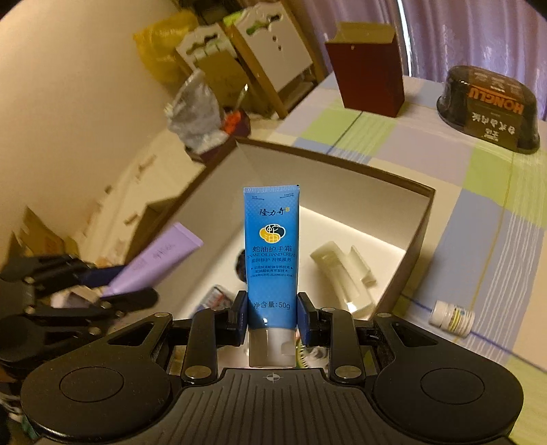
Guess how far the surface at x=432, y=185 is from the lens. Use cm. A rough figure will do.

The surface at x=432, y=185 sits about 29 cm away.

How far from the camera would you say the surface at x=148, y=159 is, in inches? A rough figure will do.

It's 52 in away.

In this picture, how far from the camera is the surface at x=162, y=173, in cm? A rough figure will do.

The depth is 116 cm.

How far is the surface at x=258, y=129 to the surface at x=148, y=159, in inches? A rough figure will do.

About 29 in, straight-line.

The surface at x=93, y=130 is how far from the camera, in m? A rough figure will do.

I'd say 1.12 m.

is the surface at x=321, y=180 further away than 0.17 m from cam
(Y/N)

Y

